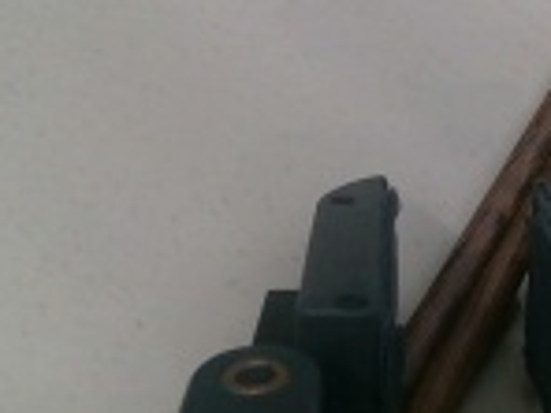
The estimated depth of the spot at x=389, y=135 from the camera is 12 centimeters.
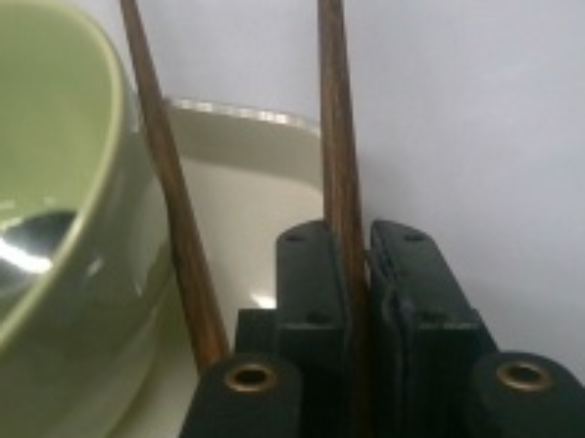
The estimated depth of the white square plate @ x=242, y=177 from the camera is 19 centimeters.
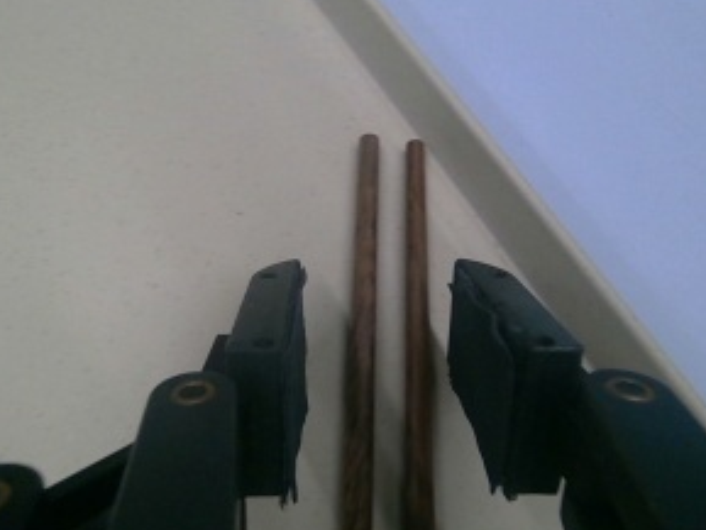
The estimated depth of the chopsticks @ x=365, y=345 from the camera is 11 centimeters.
